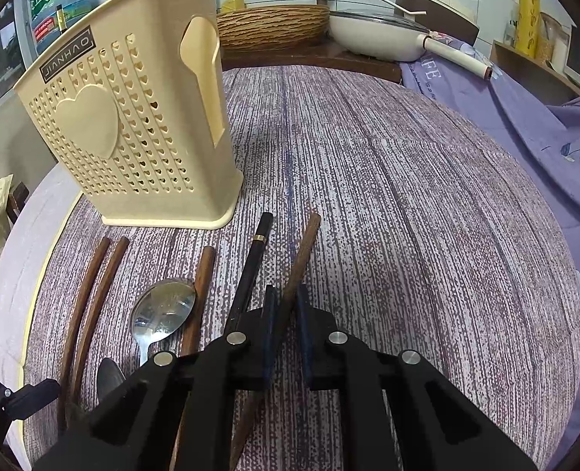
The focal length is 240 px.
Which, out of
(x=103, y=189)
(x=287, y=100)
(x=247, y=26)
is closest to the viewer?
(x=103, y=189)

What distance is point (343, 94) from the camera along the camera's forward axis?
0.294 metres

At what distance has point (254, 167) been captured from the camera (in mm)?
198

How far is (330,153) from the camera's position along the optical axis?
0.672 feet

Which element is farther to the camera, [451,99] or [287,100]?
[451,99]

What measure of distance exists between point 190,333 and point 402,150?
9.26 inches

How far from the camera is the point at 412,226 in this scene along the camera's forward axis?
6.09 inches

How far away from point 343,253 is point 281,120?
180 mm

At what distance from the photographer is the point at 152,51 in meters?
0.062

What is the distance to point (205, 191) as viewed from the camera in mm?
137

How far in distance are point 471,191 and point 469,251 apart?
0.242 ft

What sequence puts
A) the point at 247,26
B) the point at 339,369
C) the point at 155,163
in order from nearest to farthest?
the point at 339,369
the point at 155,163
the point at 247,26

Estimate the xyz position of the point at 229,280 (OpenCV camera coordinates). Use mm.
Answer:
(-36, 27, 138)

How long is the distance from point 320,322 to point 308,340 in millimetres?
12

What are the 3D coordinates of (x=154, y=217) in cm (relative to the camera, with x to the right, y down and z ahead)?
(-10.2, -1.3, 15.9)

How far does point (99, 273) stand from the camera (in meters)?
0.142

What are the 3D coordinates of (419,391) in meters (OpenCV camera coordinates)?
(0.038, 0.046, 0.051)

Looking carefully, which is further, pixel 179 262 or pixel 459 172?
pixel 459 172

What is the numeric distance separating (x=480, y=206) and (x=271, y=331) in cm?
20.4

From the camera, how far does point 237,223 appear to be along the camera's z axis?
163 mm

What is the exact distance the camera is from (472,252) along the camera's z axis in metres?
0.138

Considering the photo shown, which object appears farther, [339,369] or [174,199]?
[174,199]
